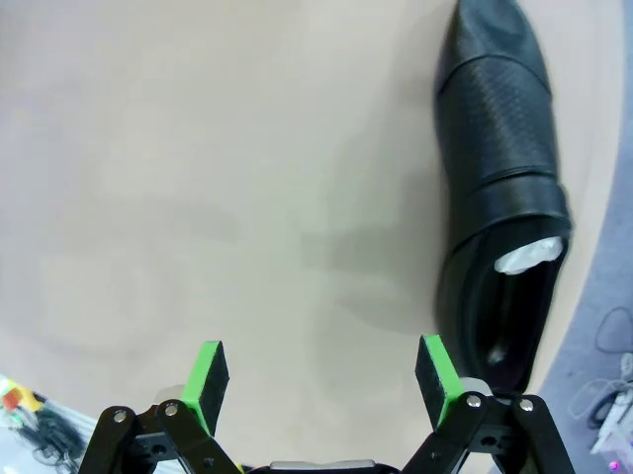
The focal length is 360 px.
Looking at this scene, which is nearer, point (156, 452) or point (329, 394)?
point (156, 452)

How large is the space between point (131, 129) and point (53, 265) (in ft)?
0.580

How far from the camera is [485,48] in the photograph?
0.178m

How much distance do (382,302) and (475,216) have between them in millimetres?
123

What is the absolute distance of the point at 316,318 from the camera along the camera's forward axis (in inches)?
11.43

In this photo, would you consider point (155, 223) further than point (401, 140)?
Yes

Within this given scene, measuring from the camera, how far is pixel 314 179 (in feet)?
0.836

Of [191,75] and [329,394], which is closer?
[191,75]

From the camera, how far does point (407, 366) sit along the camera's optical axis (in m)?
0.298

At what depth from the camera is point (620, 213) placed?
3.432 feet

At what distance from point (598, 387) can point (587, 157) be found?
179.3 centimetres

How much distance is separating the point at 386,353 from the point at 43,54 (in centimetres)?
42.9

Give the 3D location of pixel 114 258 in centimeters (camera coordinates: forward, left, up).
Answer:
(29.3, 18.6, -1.3)

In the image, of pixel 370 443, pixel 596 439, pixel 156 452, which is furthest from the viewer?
pixel 596 439

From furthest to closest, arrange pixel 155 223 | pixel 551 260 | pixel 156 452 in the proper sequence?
pixel 155 223
pixel 551 260
pixel 156 452

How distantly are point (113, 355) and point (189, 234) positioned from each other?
18.2 cm

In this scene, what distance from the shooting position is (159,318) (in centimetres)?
30.8

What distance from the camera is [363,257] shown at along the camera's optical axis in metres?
0.270

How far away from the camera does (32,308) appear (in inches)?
12.98

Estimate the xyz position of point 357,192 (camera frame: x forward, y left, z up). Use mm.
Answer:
(255, -29, 38)

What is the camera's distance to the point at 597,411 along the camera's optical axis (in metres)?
1.342

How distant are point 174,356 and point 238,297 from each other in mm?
103

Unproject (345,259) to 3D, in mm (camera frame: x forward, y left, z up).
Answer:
(271, -22, -11)
